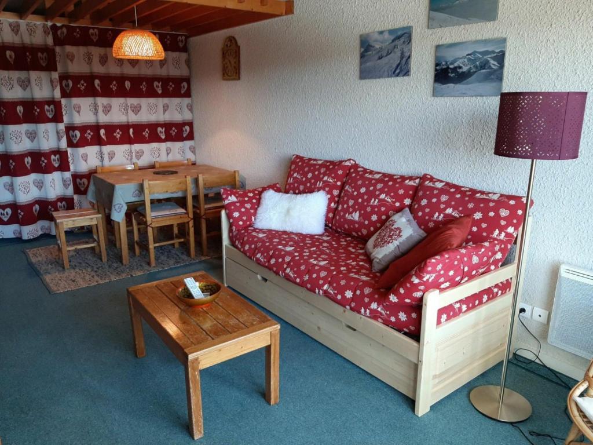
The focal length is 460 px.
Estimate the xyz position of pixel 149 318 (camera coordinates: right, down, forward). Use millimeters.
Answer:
(-684, 447, 2152)

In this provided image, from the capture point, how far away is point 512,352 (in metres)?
2.55

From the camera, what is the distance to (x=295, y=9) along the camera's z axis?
3.59 m

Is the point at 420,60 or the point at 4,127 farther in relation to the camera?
the point at 4,127

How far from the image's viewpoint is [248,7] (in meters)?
3.49

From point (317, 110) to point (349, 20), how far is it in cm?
70

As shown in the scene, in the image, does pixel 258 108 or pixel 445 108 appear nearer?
pixel 445 108

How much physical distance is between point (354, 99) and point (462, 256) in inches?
65.2

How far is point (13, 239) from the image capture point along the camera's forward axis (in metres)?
4.60

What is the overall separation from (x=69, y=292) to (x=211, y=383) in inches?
64.7

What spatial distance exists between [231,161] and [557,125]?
3.39 meters

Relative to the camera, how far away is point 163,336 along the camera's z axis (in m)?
2.01

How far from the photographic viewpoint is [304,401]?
2.15 metres

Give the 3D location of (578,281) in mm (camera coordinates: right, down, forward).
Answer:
(1325, 279, 2172)

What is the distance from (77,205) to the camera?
15.7 feet

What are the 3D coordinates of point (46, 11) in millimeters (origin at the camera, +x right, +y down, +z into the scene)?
(-2219, -1870, 4102)

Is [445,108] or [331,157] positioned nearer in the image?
[445,108]

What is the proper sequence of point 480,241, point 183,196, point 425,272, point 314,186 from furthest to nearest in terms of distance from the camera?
point 183,196 > point 314,186 > point 480,241 > point 425,272

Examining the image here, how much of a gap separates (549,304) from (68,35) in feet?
15.0

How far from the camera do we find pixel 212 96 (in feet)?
15.9

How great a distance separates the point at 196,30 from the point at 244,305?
3574 millimetres

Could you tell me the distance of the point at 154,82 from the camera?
4.93 metres

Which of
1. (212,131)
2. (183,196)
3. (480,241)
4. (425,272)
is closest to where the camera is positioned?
(425,272)
